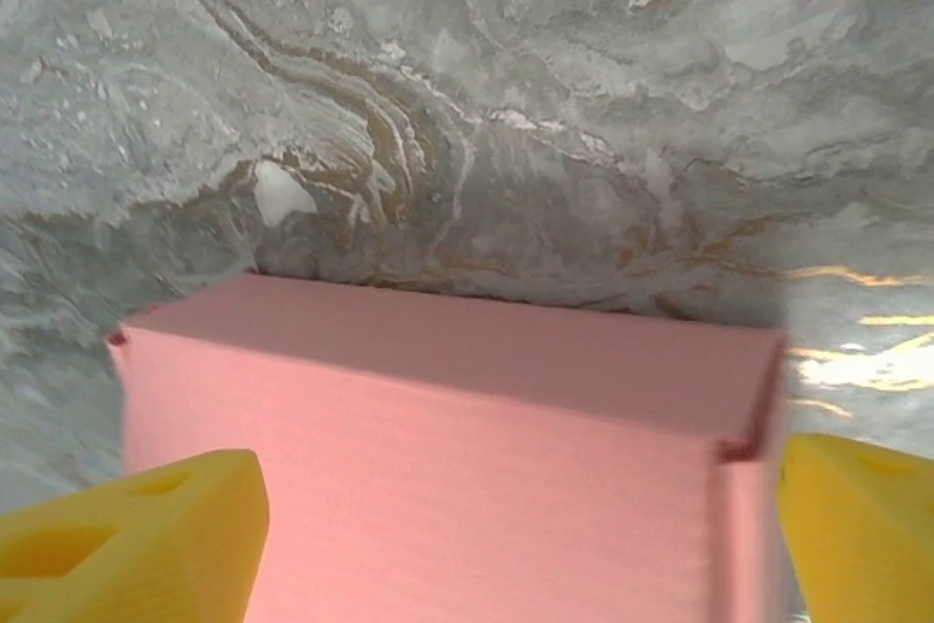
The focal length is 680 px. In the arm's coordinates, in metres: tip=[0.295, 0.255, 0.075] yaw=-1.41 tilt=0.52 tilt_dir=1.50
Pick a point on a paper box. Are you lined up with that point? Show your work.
Paper box: pixel (484, 466)
Where the gripper would land: (592, 382)
Gap right in the image ≈ -0.016 m
Gap up in the image ≈ -0.017 m
Image right, in the arm's axes = (cos(yaw), sin(yaw)) = (cos(-1.41), sin(-1.41)) = (0.160, -0.987)
Image up, in the arm's axes = (-sin(yaw), cos(yaw)) = (0.987, 0.160)
Move = gap right × image right + gap up × image up = -0.016 × (0.160, -0.987) + (-0.017) × (0.987, 0.160) = (-0.019, 0.013) m
New position = tip + move = (0.295, 0.255) + (-0.019, 0.013) = (0.276, 0.268) m
Distance to move = √((-0.019)² + 0.013²) = 0.023 m
Lined up (within 0.02 m)? 0.023 ≥ 0.02, so no
